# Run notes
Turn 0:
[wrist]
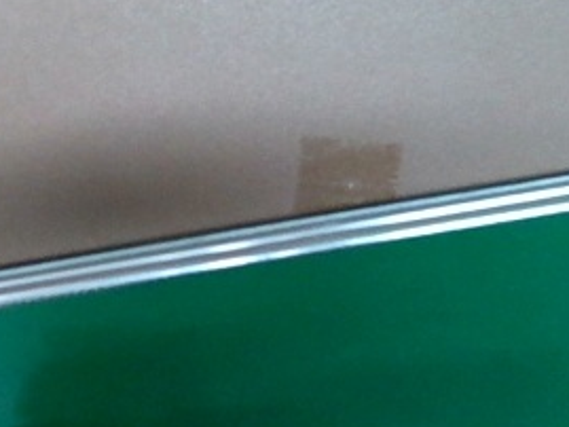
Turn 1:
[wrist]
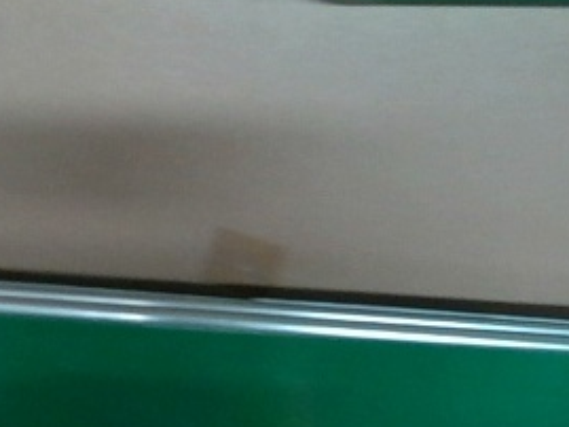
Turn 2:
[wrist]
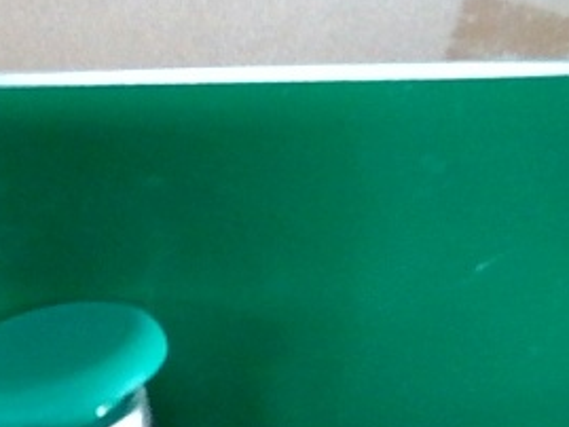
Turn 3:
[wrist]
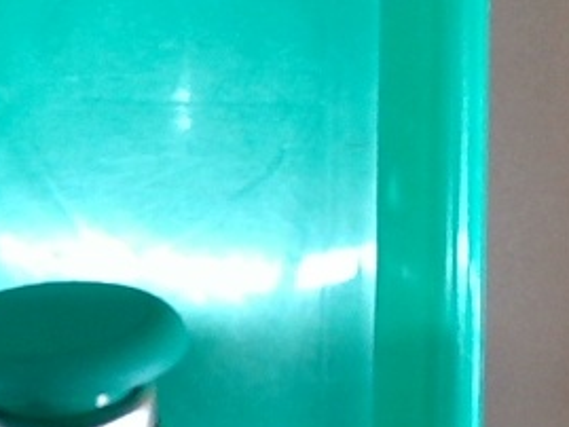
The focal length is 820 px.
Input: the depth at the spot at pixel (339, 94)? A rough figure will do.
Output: About 23 cm
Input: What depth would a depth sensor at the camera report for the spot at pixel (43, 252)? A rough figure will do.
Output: About 22 cm
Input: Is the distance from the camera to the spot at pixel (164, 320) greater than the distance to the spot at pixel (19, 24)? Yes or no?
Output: No
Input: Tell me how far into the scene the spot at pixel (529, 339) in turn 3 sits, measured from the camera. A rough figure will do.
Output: About 23 cm
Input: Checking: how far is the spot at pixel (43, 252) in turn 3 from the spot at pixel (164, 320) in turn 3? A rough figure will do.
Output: About 10 cm
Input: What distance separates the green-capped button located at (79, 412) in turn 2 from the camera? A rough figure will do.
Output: About 12 cm
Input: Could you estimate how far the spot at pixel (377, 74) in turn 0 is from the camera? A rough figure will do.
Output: About 25 cm
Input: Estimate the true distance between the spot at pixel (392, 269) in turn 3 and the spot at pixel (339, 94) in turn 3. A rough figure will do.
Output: About 5 cm
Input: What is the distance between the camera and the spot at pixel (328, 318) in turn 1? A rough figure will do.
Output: About 27 cm
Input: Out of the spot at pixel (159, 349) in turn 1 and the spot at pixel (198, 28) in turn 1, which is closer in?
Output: The spot at pixel (159, 349) in turn 1
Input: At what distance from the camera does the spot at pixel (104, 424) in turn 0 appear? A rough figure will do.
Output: About 19 cm
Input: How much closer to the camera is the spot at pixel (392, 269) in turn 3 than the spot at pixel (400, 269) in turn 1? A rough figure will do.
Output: 10 cm
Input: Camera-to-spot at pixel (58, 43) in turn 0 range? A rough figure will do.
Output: About 24 cm
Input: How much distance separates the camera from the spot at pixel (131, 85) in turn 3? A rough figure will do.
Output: About 22 cm
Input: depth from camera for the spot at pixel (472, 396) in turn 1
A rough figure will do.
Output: About 27 cm
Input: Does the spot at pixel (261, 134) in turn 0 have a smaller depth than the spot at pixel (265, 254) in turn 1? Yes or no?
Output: Yes
